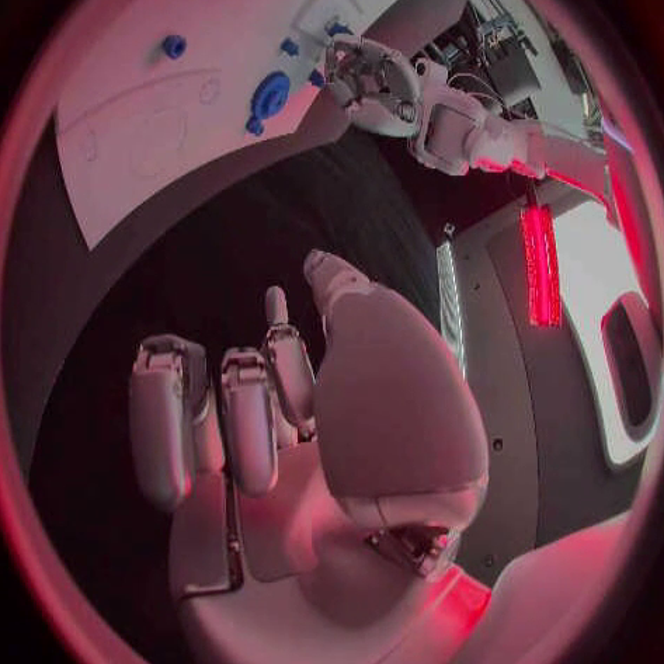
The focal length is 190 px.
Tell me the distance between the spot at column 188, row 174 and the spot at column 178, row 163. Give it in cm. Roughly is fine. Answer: 5 centimeters
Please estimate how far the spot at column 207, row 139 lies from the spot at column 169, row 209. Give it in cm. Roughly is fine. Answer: 10 centimeters
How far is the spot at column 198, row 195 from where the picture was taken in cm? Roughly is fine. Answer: 23 centimeters
